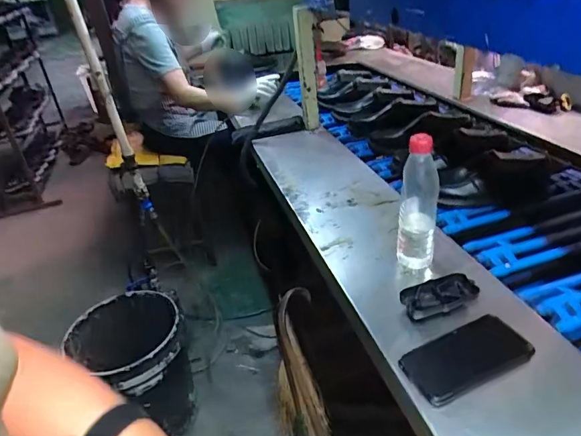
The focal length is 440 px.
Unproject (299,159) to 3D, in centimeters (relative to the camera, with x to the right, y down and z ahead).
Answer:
(2.4, -16.1, 119.7)

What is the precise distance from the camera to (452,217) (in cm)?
93.0

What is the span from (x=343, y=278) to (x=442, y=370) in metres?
0.262

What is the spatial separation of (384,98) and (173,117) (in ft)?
2.822

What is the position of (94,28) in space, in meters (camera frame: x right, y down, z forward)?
(-1.081, -1.046, 2.407)

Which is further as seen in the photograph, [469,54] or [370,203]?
[469,54]

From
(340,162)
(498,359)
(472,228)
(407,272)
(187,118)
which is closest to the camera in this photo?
(498,359)

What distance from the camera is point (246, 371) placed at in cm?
151.8

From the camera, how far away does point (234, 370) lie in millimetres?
1531

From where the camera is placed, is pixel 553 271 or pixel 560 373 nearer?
pixel 560 373

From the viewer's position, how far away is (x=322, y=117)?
1.606m

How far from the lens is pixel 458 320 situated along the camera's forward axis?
24.56 inches

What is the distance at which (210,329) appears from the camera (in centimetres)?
171.2

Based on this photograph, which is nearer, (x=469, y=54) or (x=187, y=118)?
(x=469, y=54)

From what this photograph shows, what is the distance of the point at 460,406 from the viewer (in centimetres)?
51.4

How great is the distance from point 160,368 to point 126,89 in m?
1.137

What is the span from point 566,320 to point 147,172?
156.5 centimetres

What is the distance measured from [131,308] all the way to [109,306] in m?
0.070

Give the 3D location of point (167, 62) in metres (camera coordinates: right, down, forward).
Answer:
(-0.464, -0.587, 1.641)

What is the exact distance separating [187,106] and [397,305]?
4.179 feet

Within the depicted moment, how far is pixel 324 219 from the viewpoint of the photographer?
913mm

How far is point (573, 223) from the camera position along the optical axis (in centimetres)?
88.2

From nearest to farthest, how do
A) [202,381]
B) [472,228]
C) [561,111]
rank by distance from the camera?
[472,228] < [561,111] < [202,381]
